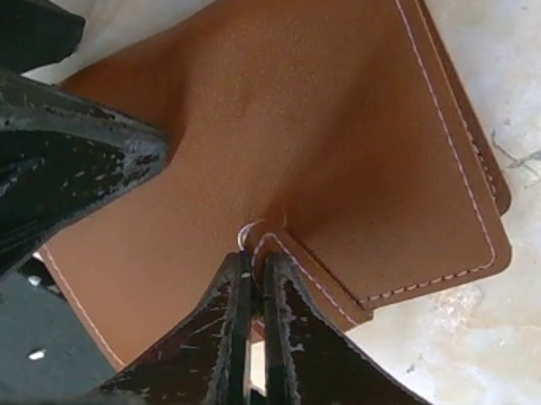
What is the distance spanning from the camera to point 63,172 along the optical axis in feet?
0.411

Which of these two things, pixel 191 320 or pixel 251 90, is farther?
pixel 251 90

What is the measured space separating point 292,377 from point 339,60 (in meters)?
0.084

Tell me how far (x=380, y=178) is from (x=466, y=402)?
0.069 metres

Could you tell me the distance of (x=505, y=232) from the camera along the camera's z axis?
153 mm

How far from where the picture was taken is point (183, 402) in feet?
0.241

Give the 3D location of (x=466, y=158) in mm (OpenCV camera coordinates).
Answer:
(43, -10, 148)

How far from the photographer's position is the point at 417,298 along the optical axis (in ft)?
0.565

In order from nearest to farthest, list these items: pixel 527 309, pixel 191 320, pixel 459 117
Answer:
pixel 191 320 < pixel 459 117 < pixel 527 309

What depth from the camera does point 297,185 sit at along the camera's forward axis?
0.157 meters

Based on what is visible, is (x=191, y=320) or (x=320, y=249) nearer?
(x=191, y=320)

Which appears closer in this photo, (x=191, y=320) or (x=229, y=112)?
(x=191, y=320)

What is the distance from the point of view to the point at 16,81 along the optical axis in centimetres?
10.7

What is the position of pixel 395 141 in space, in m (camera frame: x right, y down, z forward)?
(0.027, -0.014, 0.149)

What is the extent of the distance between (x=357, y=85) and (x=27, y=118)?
0.072m

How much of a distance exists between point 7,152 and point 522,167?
4.32 inches

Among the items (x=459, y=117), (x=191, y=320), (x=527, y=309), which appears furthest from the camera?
(x=527, y=309)

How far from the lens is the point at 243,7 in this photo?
0.493 feet

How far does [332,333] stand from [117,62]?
0.311 ft

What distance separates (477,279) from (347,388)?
87mm

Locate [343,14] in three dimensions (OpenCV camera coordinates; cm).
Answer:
(1.6, -4.1, 14.5)

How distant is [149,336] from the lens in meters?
0.181

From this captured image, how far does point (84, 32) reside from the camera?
0.166 m
